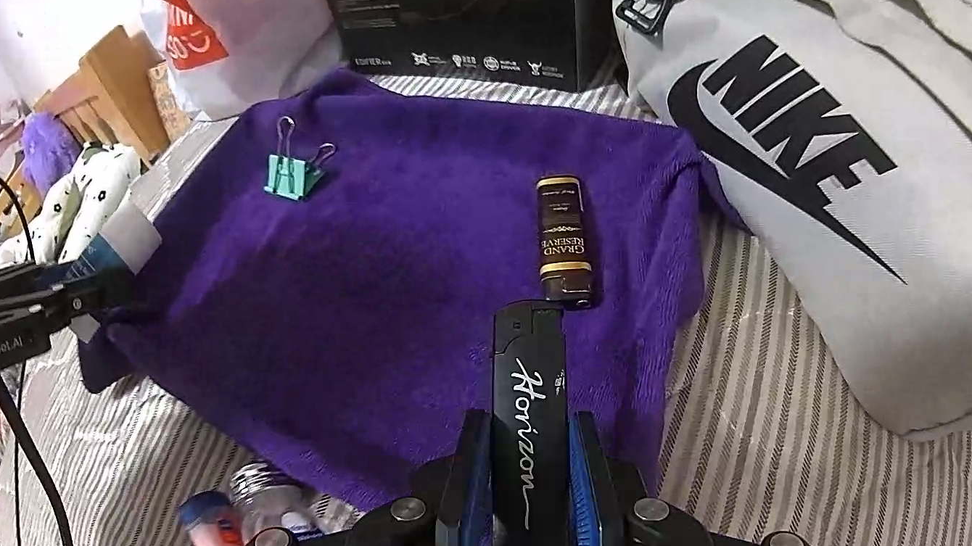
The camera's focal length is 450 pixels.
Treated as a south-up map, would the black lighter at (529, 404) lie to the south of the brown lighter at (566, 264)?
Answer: no
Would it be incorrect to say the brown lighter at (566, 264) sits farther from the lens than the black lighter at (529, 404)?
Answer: no
